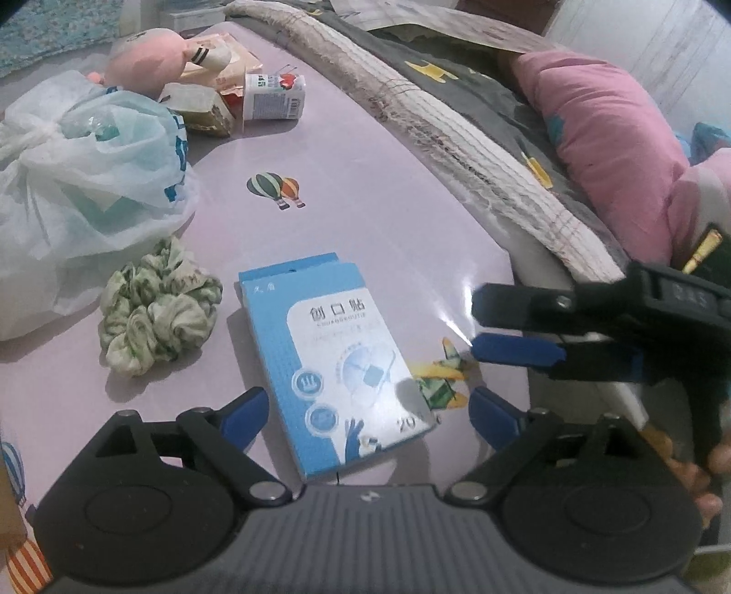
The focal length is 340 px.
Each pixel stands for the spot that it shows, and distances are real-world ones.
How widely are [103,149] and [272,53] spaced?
1.240 feet

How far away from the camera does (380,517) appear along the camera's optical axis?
0.054 metres

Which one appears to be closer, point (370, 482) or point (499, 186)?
point (370, 482)

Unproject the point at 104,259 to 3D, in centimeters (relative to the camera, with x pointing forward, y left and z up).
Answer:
(16.7, 16.9, 3.2)

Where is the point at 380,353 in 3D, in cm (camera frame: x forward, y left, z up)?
(17.8, -0.5, -2.3)

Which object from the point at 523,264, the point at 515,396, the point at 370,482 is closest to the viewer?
the point at 370,482

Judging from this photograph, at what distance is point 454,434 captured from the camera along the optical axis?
0.632 feet

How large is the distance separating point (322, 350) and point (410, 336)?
6.9 cm

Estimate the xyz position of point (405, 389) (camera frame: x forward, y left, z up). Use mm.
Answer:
(171, -17, -40)

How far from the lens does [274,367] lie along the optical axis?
0.526 ft

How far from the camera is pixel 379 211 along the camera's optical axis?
276mm

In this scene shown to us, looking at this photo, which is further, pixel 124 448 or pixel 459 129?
pixel 459 129

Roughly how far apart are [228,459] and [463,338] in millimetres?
187

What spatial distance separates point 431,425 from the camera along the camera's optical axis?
6.46 inches

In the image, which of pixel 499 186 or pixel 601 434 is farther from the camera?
pixel 499 186

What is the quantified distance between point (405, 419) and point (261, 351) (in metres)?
0.079

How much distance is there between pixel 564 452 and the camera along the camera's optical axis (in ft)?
0.254

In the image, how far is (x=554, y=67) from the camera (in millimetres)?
406

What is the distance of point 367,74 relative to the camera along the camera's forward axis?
1.148ft

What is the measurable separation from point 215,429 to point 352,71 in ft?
1.417

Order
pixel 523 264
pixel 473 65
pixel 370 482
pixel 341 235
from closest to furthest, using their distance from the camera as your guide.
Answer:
1. pixel 370 482
2. pixel 341 235
3. pixel 523 264
4. pixel 473 65

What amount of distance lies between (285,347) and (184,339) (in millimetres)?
57

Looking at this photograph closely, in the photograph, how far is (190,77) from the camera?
0.247 meters
